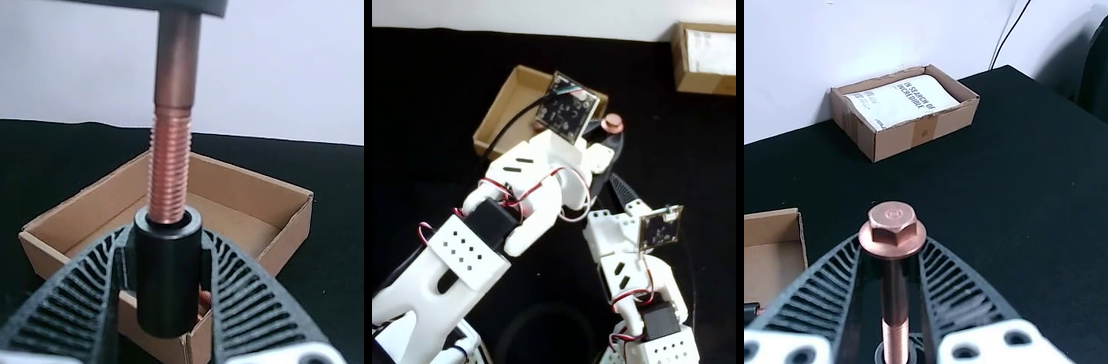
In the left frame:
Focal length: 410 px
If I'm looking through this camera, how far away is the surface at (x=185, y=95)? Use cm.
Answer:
It's roughly 10.1 cm from the lens.
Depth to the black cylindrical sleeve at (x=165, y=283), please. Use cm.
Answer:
Somewhere near 11.8 cm.
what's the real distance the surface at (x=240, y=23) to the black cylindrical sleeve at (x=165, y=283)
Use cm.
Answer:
Around 41.8 cm, point to point.
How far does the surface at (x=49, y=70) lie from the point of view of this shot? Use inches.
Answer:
Roughly 22.1 in.
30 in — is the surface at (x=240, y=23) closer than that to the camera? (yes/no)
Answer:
yes
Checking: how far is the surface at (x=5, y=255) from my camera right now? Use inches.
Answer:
I'd say 13.7 in.
